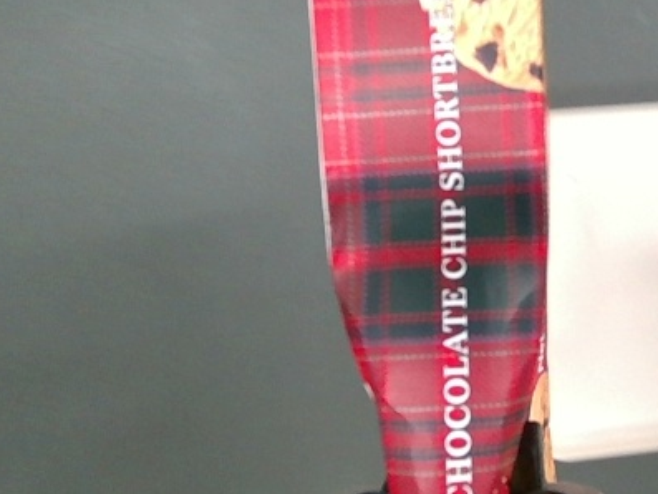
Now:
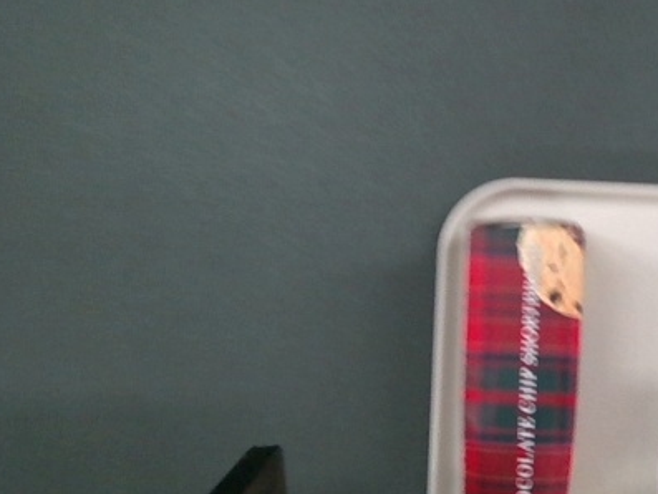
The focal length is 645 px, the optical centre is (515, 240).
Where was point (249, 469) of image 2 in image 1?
on the gripper
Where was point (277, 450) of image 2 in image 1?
on the gripper
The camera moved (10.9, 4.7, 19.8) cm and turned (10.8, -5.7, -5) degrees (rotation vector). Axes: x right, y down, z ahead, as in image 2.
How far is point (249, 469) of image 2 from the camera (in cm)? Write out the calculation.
In image 1: it moves with the camera, so can't triangulate
Depth by eye ≈ 13.5 cm
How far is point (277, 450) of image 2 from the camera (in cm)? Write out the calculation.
In image 1: it moves with the camera, so can't triangulate
Depth by eye ≈ 14.7 cm
